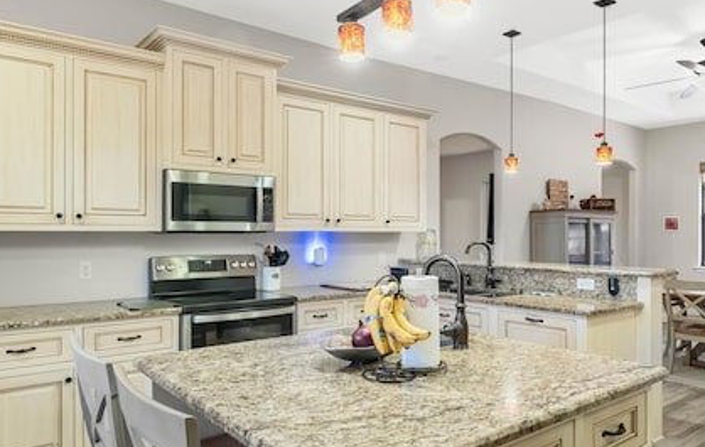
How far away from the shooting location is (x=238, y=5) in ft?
12.5

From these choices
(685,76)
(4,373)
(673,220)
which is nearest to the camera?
(4,373)

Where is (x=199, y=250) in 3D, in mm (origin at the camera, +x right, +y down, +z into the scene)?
(-1061, 190, 3814)

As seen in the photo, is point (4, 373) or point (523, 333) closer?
point (4, 373)

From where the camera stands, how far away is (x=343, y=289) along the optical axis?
411cm

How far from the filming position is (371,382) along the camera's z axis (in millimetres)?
1564

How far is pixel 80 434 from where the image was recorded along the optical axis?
282 cm

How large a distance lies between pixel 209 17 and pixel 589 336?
129 inches

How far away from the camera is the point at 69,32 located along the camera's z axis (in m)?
3.36

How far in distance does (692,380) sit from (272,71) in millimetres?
4348

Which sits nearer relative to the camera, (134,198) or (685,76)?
(134,198)

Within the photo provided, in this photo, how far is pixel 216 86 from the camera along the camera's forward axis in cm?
348

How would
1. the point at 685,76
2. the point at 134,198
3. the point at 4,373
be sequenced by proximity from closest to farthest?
the point at 4,373 → the point at 134,198 → the point at 685,76

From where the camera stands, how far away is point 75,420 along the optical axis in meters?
2.81

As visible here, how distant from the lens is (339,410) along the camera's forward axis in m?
1.32

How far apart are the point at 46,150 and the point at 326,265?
2205mm

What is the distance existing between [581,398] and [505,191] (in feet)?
15.3

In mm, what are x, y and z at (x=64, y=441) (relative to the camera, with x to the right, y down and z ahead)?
(-1459, 1107, 2783)

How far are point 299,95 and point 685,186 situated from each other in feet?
20.1

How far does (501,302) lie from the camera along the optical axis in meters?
3.49

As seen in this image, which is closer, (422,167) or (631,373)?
(631,373)

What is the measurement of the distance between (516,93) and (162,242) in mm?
4054

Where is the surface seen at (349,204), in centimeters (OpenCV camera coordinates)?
(-2, -14, 426)
